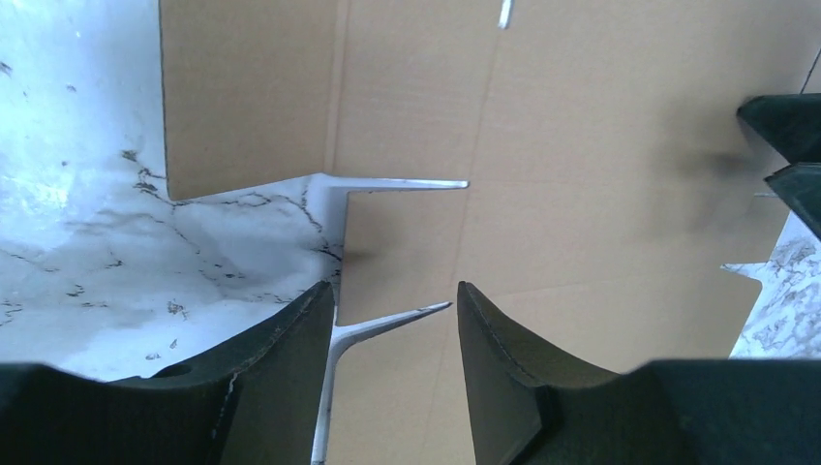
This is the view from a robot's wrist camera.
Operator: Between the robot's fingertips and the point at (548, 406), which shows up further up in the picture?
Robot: The robot's fingertips
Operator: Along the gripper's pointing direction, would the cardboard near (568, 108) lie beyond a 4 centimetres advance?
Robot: Yes
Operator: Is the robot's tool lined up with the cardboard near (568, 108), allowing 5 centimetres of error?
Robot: No
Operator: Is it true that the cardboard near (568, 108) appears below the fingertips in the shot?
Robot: No
